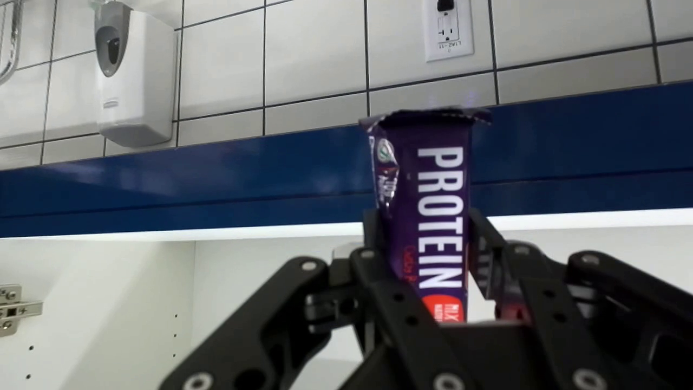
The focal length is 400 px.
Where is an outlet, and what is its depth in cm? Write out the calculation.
Position in the image: (448, 38)
Edge pixels: (424, 31), (472, 27)
Size in pixels = √((472 - 424)² + (31 - 27)²) = 48 px
Actual size ≈ 7.4 cm
Distance from the camera = focal length × actual size / size in pixels = 400 × 7.4 / 48 = 61.7 cm
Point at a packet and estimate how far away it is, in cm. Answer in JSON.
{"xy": [419, 140], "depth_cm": 14.1}
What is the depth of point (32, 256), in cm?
47.4
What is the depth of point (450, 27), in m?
0.62
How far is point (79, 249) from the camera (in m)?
0.52
